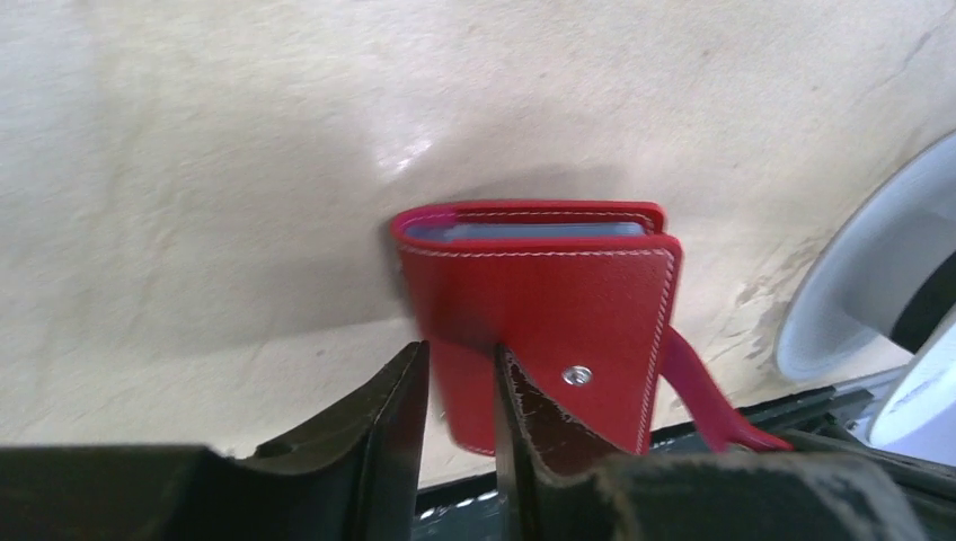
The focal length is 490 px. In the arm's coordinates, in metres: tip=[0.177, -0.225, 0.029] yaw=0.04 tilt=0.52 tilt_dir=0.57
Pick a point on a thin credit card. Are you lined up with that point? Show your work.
Thin credit card: pixel (462, 231)
Where the gripper would land: (459, 353)
Error right in the image ≈ 0.006 m
Error up in the image ≈ 0.035 m
Image right, in the arm's axes = (cos(yaw), sin(yaw)) = (cos(0.04), sin(0.04)) = (0.999, 0.040)
Image up, in the arm's axes = (-sin(yaw), cos(yaw)) = (-0.040, 0.999)
Move = error right × image right + error up × image up = 0.006 × (0.999, 0.040) + 0.035 × (-0.040, 0.999) = (0.005, 0.035) m
Target = tip + move = (0.177, -0.225) + (0.005, 0.035) = (0.182, -0.190) m
Distance to move = √(0.005² + 0.035²) = 0.035 m
Lined up (within 0.02 m)? 0.035 ≥ 0.02, so no
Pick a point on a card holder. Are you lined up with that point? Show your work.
Card holder: pixel (566, 298)
Where the gripper would land: (459, 353)
Error right in the image ≈ 0.026 m
Error up in the image ≈ 0.023 m
Image right, in the arm's axes = (cos(yaw), sin(yaw)) = (cos(0.04), sin(0.04)) = (0.999, 0.040)
Image up, in the arm's axes = (-sin(yaw), cos(yaw)) = (-0.040, 0.999)
Move = error right × image right + error up × image up = 0.026 × (0.999, 0.040) + 0.023 × (-0.040, 0.999) = (0.025, 0.024) m
Target = tip + move = (0.177, -0.225) + (0.025, 0.024) = (0.202, -0.201) m
Distance to move = √(0.025² + 0.024²) = 0.035 m
Lined up (within 0.02 m)? 0.035 ≥ 0.02, so no
